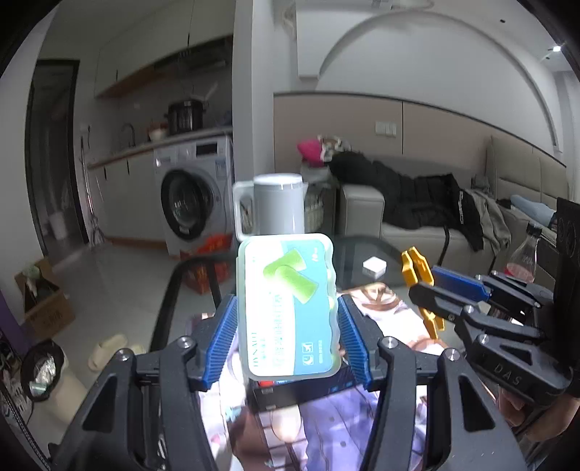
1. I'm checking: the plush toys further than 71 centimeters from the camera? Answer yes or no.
I can't see the plush toys here.
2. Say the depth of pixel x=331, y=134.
That's 156.2 centimeters.
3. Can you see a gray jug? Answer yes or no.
Yes.
